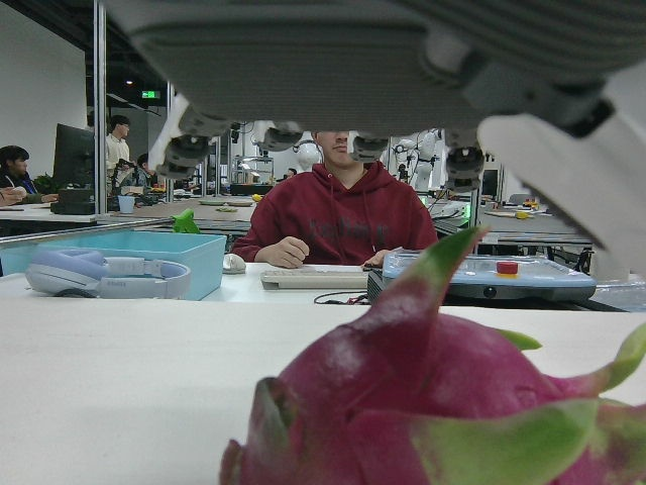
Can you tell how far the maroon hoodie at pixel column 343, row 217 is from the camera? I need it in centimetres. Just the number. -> 140.8
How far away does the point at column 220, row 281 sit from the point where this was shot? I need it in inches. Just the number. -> 37.5
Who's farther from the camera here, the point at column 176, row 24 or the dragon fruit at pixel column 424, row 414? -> dragon fruit at pixel column 424, row 414
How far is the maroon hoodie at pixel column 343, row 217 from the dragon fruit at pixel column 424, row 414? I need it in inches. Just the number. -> 50.6
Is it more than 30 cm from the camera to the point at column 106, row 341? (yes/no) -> yes
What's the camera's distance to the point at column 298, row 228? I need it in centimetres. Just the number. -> 141.0
